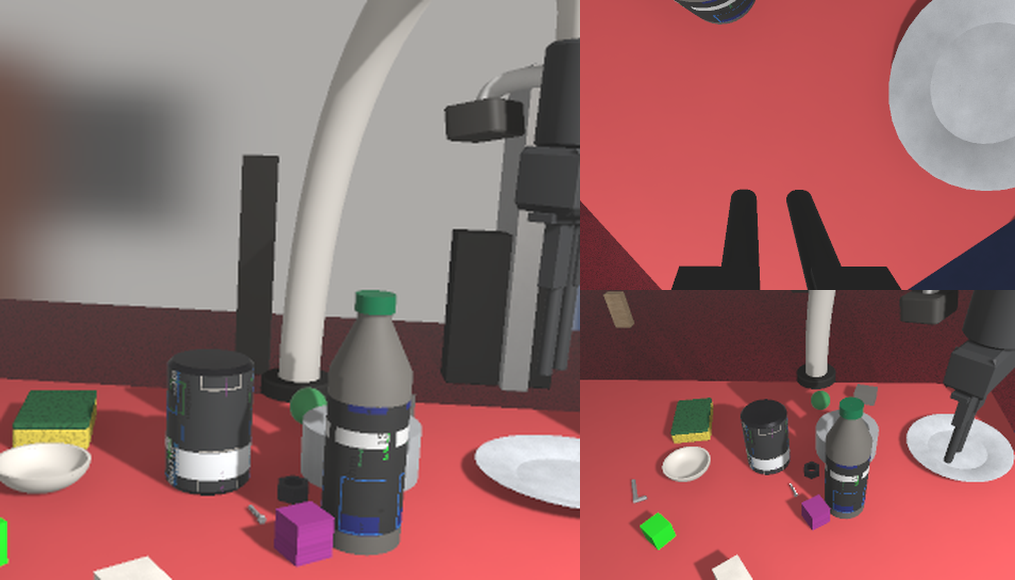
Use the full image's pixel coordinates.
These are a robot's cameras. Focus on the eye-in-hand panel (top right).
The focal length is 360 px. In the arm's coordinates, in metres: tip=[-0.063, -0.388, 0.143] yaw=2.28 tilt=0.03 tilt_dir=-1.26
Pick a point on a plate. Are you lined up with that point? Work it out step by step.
Plate: at (969, 83)
Where the gripper would land: (767, 132)
Gap right in the image ≈ 0.166 m
Gap up in the image ≈ 0.045 m
Image right, in the arm's axes = (cos(yaw), sin(yaw)) = (cos(2.28), sin(2.28)) = (-0.651, 0.759)
Image up, in the arm's axes = (-sin(yaw), cos(yaw)) = (-0.759, -0.651)
Move = gap right · image right + gap up · image up = 0.166 · (-0.651, 0.759) + 0.045 · (-0.759, -0.651) = (-0.142, 0.097) m
Goal = tip + move = (-0.063, -0.388) + (-0.142, 0.097) = (-0.205, -0.291) m
Length of the move = √((-0.142)² + 0.097²) = 0.172 m
Lined up (within 0.02 m)? 0.172 ≥ 0.02, so no
